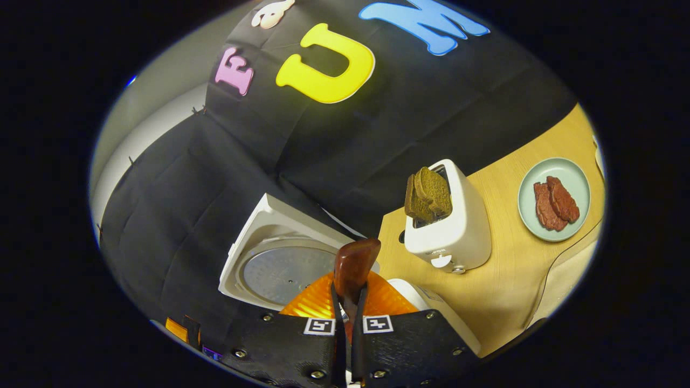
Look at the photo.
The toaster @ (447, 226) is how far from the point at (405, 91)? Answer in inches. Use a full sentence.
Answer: The 3D distance between the point at (405, 91) and the toaster @ (447, 226) comes to 15.7 inches.
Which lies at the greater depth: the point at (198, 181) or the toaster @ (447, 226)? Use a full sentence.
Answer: Of the point at (198, 181) and the toaster @ (447, 226), the one with the larger depth is the point at (198, 181).
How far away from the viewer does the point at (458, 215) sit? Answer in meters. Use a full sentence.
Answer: Looking through the camera, the point at (458, 215) is about 0.224 meters away.
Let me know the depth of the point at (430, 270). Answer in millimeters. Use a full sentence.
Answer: The camera is separated from the point at (430, 270) by 368 millimeters.
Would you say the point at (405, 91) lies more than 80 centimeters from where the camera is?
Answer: no
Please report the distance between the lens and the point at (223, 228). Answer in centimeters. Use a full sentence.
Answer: The estimated depth of the point at (223, 228) from the camera is 81.1 centimeters.
